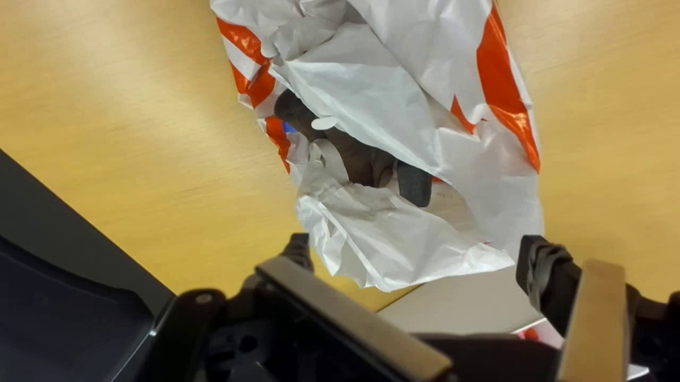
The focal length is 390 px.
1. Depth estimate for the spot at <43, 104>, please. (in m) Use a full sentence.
Relative to the camera, the spot at <43, 104> sits at a depth of 0.471 m.
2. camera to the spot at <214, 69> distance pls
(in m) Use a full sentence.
Along the camera's viewing axis, the spot at <214, 69> is 0.441 m out.
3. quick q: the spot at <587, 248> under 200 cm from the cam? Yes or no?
Yes
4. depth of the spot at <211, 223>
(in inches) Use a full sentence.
In this image, the depth of the spot at <211, 223> is roughly 24.5 in.
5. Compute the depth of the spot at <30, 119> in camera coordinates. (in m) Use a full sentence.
The estimated depth of the spot at <30, 119> from the camera is 0.485 m.
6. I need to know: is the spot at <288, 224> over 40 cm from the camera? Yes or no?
Yes
